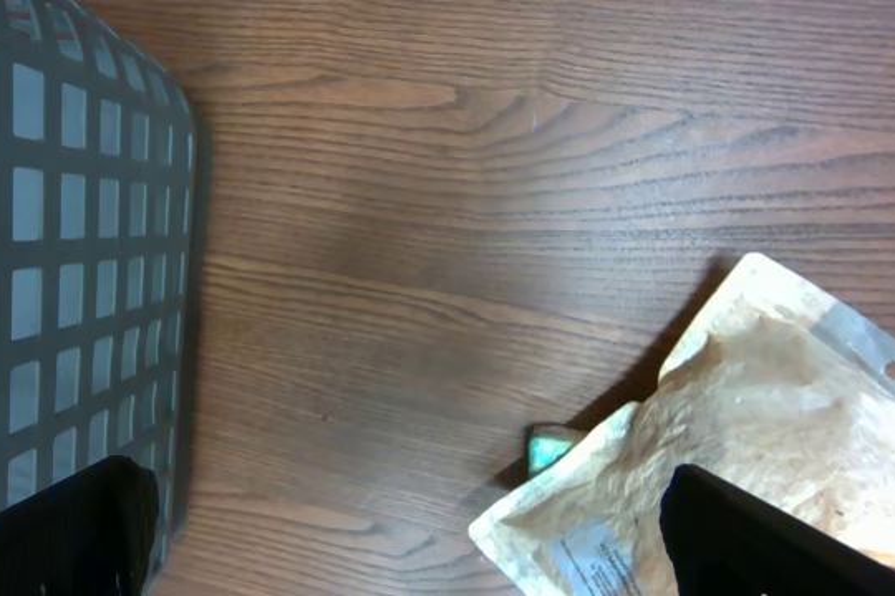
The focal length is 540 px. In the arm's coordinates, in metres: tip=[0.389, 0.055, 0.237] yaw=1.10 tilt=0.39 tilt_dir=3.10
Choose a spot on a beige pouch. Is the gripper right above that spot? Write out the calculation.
Beige pouch: pixel (778, 408)
Where the gripper would land: (468, 316)
Offset right in the image: about 0.142 m
Offset up in the image: about -0.027 m
Image right, in the arm's axes = (cos(yaw), sin(yaw)) = (cos(1.10), sin(1.10)) = (0.454, 0.891)
Image up, in the arm's axes = (-sin(yaw), cos(yaw)) = (-0.891, 0.454)
Move = offset right * image right + offset up * image up = 0.142 * (0.454, 0.891) + (-0.027) * (-0.891, 0.454) = (0.089, 0.114) m
New position = tip + move = (0.389, 0.055) + (0.089, 0.114) = (0.478, 0.169) m
Distance to move = sqrt(0.089^2 + 0.114^2) = 0.145 m
Lined up (within 0.02 m)? 0.145 >= 0.02, so no
